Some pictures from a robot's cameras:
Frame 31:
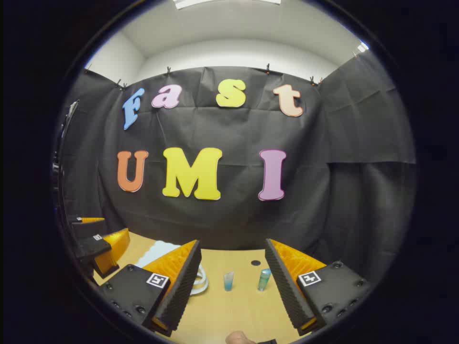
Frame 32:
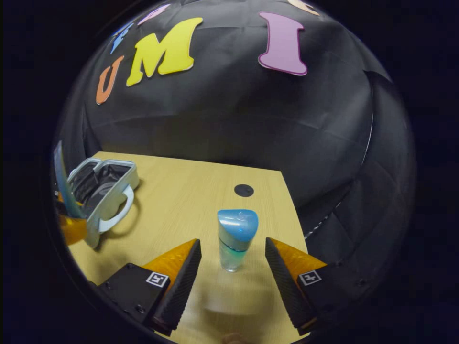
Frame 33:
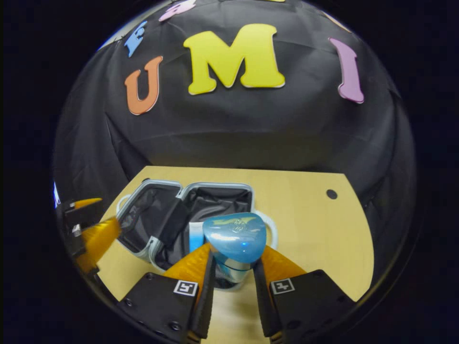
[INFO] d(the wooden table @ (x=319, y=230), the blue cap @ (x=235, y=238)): 40 centimetres.
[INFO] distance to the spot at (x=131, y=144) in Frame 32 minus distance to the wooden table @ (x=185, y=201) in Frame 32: 25 centimetres.
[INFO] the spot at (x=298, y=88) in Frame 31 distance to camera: 89 centimetres.
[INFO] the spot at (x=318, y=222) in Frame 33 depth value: 38 centimetres.
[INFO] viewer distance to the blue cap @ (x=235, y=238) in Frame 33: 9 centimetres.
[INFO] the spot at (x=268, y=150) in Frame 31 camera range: 85 centimetres.
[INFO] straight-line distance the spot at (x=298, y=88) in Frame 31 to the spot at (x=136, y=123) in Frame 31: 115 centimetres.
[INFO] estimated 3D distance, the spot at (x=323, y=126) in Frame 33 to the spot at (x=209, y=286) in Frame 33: 67 centimetres.
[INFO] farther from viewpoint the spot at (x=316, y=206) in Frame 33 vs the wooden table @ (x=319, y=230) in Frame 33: The spot at (x=316, y=206) in Frame 33.
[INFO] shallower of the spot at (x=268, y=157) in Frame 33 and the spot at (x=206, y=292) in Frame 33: The spot at (x=206, y=292) in Frame 33.
